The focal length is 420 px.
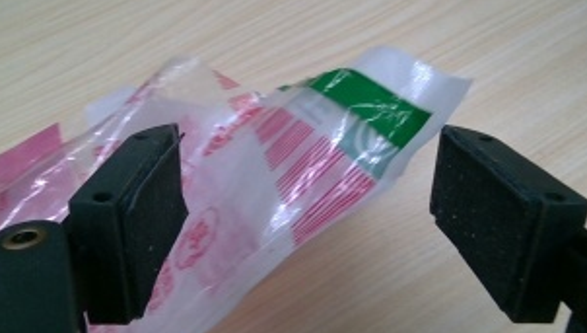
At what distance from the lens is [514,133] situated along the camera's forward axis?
191mm

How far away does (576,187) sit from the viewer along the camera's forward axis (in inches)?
6.77

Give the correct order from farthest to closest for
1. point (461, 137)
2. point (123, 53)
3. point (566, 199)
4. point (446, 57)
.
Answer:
1. point (123, 53)
2. point (446, 57)
3. point (461, 137)
4. point (566, 199)

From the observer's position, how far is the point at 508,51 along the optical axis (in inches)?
8.64

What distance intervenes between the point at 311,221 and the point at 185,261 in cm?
4.1

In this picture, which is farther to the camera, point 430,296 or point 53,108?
point 53,108

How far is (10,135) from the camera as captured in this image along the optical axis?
0.777ft

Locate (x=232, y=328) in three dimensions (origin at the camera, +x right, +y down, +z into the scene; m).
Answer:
(-0.023, 0.060, 0.159)

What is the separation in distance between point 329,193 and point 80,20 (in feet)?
0.850

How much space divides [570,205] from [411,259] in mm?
100

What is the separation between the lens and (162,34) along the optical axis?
10.69 inches

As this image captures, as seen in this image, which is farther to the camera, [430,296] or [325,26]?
[325,26]

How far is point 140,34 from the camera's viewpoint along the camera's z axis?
0.275 meters

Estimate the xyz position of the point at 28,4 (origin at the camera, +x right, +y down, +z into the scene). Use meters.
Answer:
(-0.208, -0.127, 0.319)

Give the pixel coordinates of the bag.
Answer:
(288, 148)

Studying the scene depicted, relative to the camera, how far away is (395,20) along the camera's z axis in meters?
0.246

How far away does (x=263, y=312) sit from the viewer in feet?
0.527
